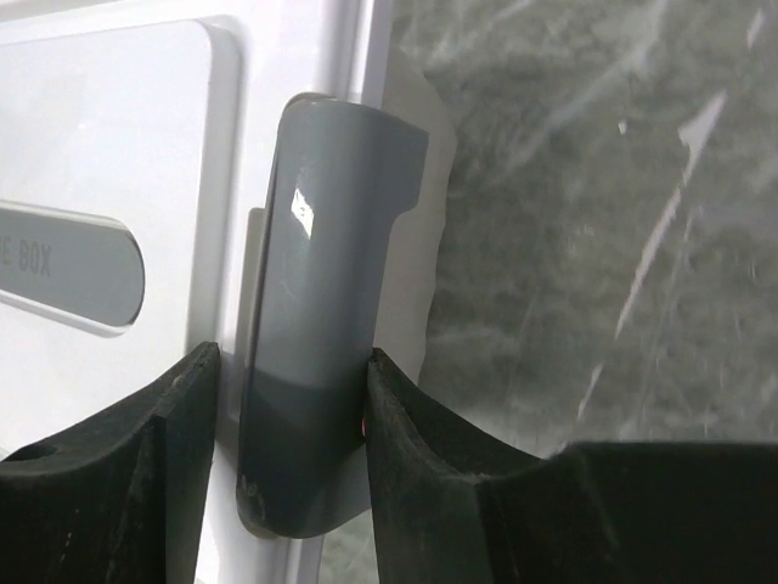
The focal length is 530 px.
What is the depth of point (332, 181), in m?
0.117
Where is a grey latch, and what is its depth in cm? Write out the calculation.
Location: (350, 149)
Edges: (289, 535), (358, 105)
Apparent size = sqrt((358 - 289)^2 + (535 - 105)^2) = 436 px
Real size: about 10.2 cm
Distance from the camera = focal length * real size / apparent size = 530 * 10.2 / 436 = 12.4 cm
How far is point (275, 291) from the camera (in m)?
0.124
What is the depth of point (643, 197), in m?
0.216
